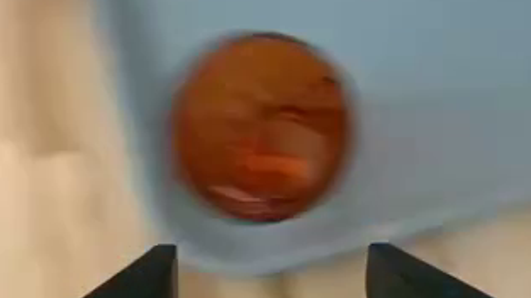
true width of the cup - 8.8cm
